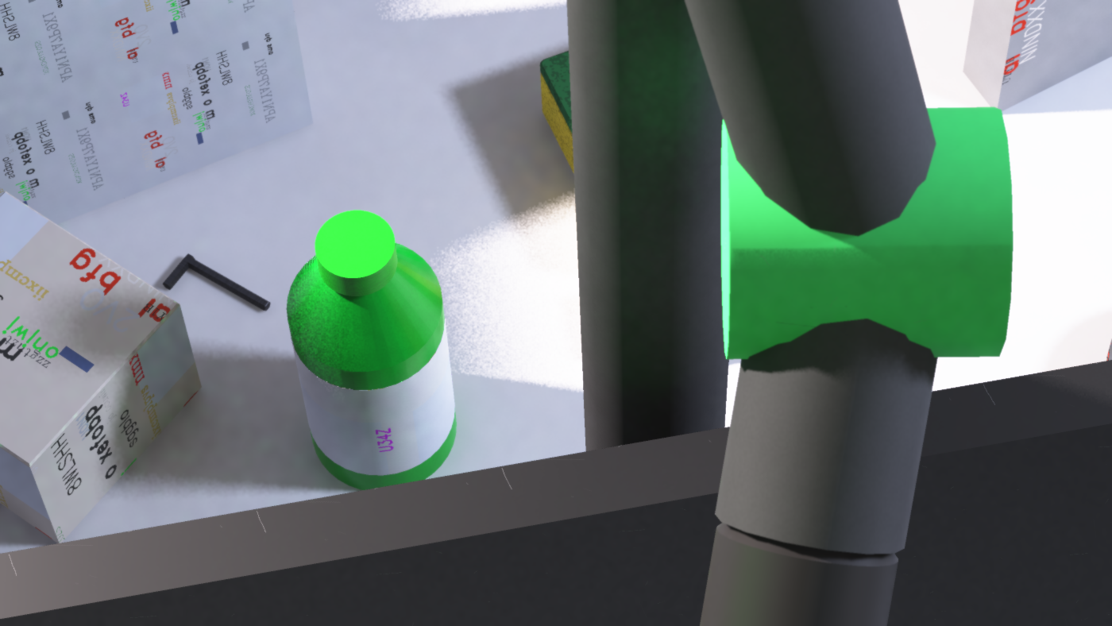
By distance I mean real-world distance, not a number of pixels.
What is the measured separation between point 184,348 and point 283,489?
71mm

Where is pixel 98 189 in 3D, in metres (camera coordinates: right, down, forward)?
(-0.197, -0.053, 1.262)

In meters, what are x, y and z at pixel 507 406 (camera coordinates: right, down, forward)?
(-0.020, 0.039, 1.218)

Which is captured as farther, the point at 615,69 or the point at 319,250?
the point at 319,250

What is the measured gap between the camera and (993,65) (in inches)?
49.83

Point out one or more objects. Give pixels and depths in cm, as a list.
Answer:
- box (79, 370): 115.2 cm

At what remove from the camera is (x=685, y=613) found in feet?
2.897

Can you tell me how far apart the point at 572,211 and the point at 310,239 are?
113 millimetres

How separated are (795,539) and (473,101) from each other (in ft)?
2.180

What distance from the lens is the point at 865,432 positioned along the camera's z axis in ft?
2.144

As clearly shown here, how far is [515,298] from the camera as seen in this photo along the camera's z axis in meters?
1.245

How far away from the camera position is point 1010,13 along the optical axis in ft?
4.023

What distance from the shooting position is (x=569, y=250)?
1256 millimetres

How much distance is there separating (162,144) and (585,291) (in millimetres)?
483

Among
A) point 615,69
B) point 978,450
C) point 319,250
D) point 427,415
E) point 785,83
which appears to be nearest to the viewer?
point 785,83

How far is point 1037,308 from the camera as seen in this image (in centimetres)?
123.6

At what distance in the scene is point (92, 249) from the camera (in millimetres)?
1181
